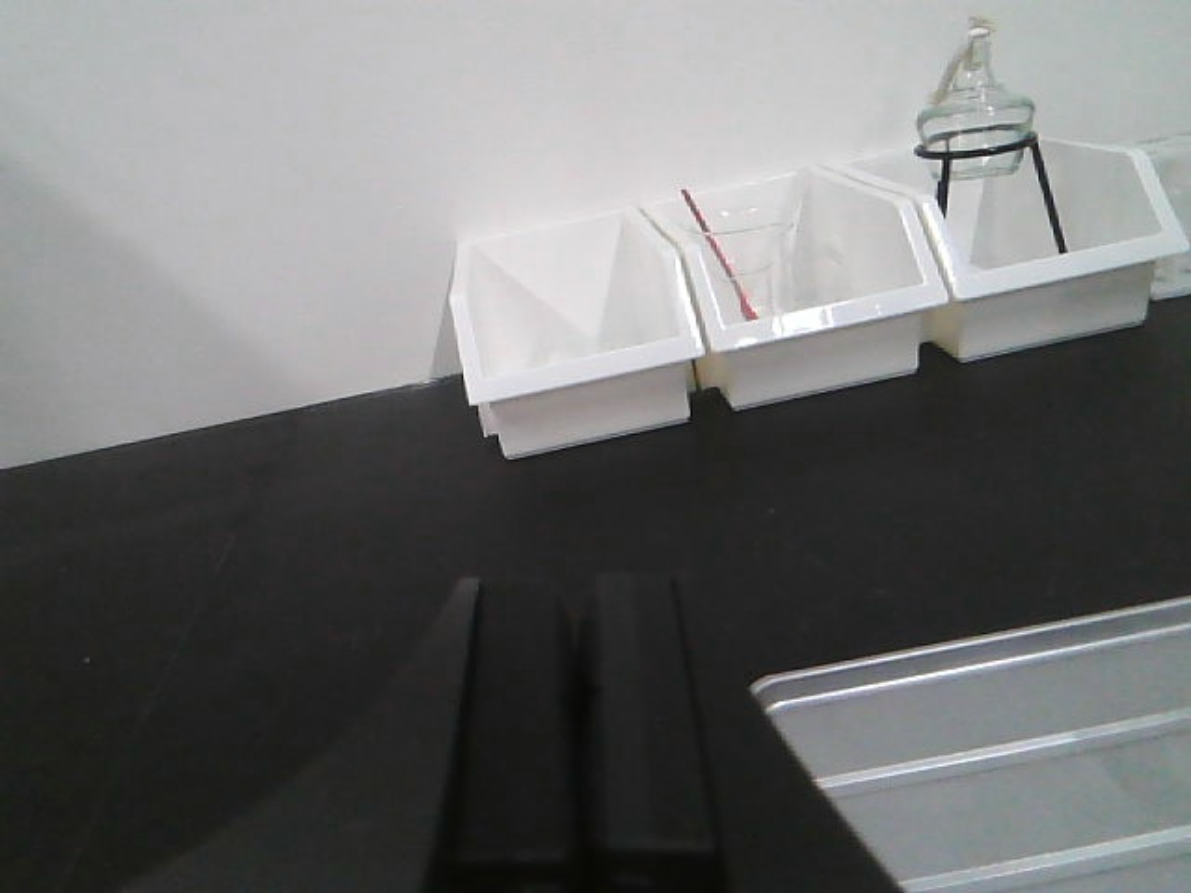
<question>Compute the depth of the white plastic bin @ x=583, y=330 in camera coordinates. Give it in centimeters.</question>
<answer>79.3 cm</answer>
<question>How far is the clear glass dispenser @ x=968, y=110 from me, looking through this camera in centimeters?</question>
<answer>64.0 cm</answer>
